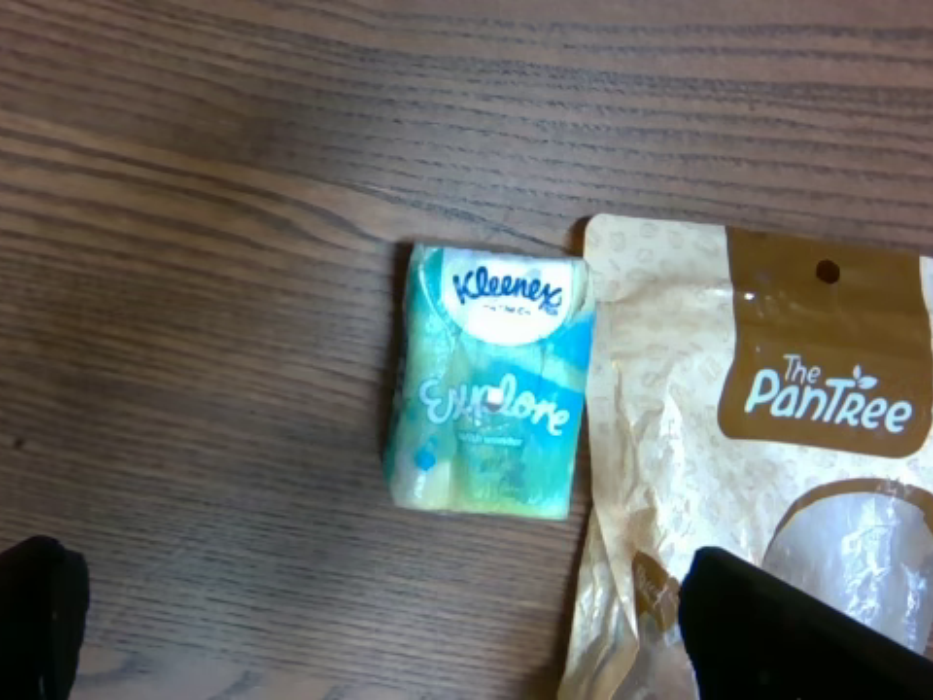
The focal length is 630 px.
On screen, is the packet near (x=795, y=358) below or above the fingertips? Above.
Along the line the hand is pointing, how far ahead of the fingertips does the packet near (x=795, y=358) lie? 0.093m.
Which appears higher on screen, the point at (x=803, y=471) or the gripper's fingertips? The point at (x=803, y=471).
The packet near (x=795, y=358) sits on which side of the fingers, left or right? Right.
